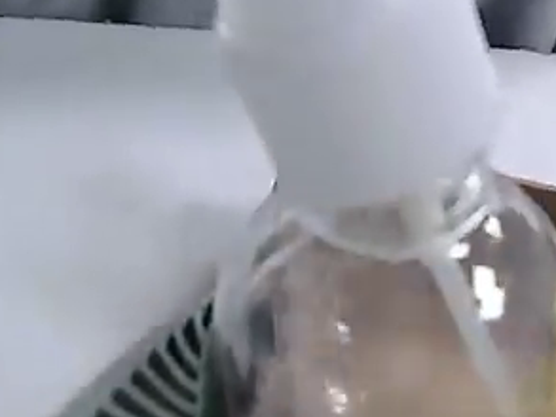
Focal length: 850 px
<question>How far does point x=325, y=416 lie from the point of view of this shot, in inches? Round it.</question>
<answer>4 in</answer>
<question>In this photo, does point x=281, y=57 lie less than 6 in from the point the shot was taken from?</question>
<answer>Yes</answer>
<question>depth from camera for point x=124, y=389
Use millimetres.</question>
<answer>100 mm</answer>
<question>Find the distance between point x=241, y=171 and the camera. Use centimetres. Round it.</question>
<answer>40 cm</answer>
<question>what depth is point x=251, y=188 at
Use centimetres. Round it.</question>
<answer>39 cm</answer>
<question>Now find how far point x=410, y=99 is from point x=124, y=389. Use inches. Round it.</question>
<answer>2 in</answer>
